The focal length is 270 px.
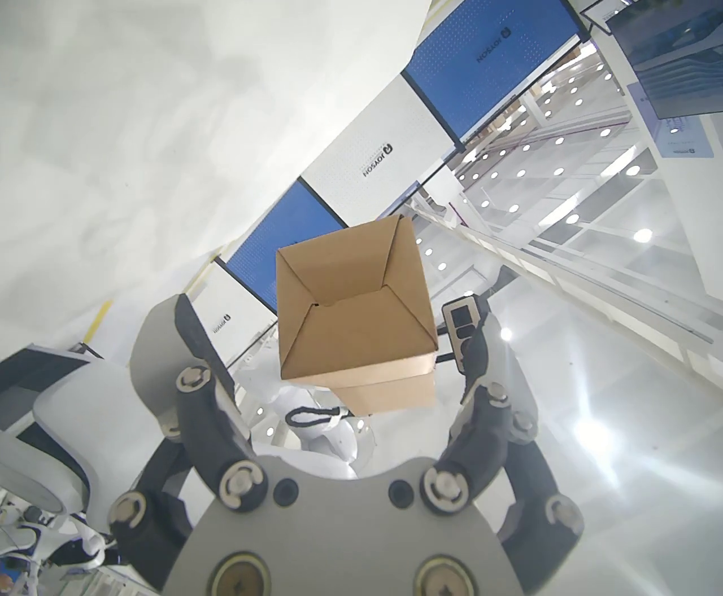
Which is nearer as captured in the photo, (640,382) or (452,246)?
(640,382)

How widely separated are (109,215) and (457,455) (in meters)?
0.295

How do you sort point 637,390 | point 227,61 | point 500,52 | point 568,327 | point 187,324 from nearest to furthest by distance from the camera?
point 187,324 → point 227,61 → point 500,52 → point 637,390 → point 568,327

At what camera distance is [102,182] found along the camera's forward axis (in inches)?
7.10

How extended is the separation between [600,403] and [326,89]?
594.0cm

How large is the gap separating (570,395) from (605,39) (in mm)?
4915

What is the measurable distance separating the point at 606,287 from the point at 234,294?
6.213 meters

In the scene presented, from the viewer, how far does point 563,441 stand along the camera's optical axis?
415.1 centimetres

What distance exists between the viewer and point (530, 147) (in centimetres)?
757.6

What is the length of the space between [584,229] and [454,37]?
522.2 centimetres

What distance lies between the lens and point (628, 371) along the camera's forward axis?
4.102 meters

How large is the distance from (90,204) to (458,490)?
27.5 cm

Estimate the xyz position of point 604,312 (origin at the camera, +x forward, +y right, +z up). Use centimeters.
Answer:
(455.3, 459.5, -16.0)

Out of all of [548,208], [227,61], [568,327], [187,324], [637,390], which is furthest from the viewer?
[548,208]

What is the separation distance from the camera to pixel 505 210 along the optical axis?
7.472 m

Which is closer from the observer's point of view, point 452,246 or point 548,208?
point 548,208

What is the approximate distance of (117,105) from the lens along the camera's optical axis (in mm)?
141

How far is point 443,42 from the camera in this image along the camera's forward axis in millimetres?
2384

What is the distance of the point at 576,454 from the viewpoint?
392.2cm

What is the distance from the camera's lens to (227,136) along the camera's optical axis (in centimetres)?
27.0

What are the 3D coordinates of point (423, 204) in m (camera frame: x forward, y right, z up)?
(8.086, 2.366, 2.978)

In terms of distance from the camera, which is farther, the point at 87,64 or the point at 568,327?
the point at 568,327

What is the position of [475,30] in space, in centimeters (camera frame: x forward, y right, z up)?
(231.8, 121.2, 255.0)
